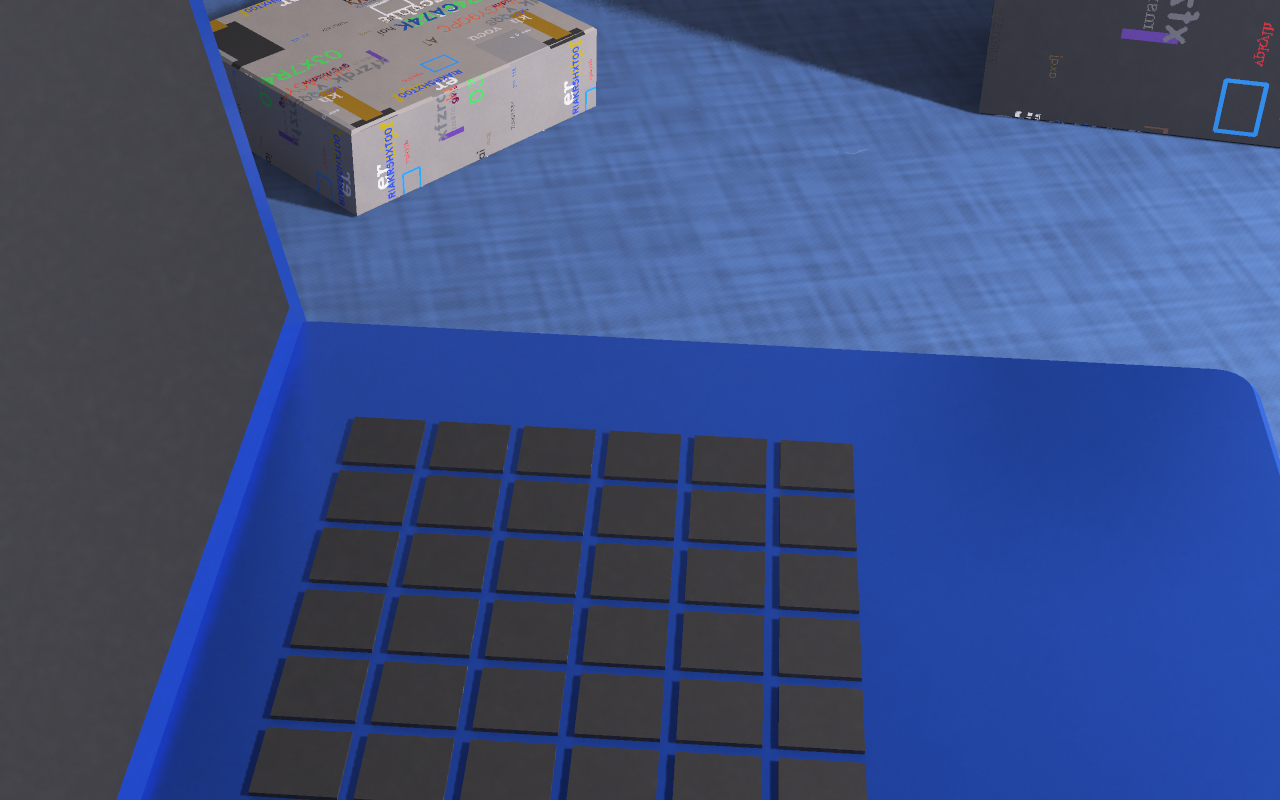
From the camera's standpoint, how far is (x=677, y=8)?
645mm

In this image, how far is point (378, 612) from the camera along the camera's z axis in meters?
0.399

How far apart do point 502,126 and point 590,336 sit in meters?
0.110

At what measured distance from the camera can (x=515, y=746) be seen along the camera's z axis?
14.62 inches

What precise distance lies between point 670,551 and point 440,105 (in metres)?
0.180

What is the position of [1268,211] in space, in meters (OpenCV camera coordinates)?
(0.173, -0.052, 0.554)

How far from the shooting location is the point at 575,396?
1.506 feet

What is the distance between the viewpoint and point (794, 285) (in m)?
0.519

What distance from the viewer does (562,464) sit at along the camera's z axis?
0.438 metres

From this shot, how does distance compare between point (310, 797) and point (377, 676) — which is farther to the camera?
point (377, 676)

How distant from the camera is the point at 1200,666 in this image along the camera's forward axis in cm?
39.4

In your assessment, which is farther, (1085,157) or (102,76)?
(1085,157)

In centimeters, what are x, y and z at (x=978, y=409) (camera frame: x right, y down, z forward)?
(7.7, 0.2, 45.9)

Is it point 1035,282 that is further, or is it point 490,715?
point 1035,282

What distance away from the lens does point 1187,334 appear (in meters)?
0.506

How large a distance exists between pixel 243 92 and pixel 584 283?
0.116 meters

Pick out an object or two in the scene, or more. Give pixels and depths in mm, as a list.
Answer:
- box (400,86): 545 mm

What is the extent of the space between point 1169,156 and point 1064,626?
0.220 m
